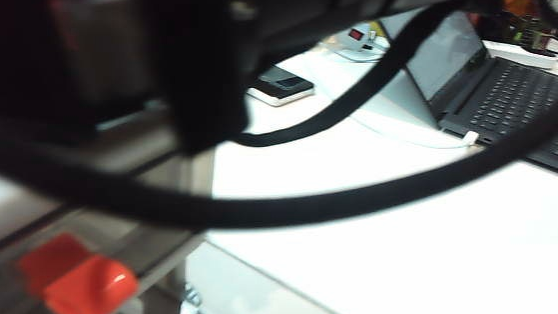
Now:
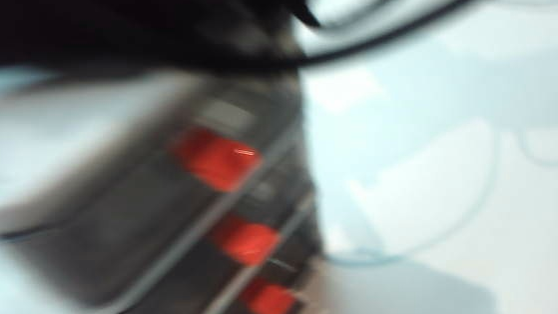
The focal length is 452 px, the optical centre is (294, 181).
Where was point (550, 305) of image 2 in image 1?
out of view
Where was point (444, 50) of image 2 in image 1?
[349, 177]
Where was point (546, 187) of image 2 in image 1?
out of view
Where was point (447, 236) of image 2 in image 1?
out of view
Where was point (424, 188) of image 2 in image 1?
out of view
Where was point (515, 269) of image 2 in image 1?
out of view
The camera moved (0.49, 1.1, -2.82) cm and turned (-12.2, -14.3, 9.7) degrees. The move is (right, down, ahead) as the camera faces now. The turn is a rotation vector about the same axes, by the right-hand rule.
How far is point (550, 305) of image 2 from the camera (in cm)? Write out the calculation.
Match in image 1: out of view, so can't triangulate
Depth by eye ≈ 23.2 cm
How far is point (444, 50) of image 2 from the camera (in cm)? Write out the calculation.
Match in image 1: (349, 177)
Lens distortion: small
With the camera's turn undone = (349, 177) rotated by (12.2, 14.3, -9.7) degrees = (463, 55)
Shift in x = 463 - 444 = 19 px
Pixels from centre = 463 - 294 = 169 px
Depth = (focal length * move right - pixels from centre * move ahead) / shift = (452 * 0.49 - 169 * (-2.82)) / 19 = (221.48 - (-476.58)) / 19 = 698.06 / 19 = 36.7 cm
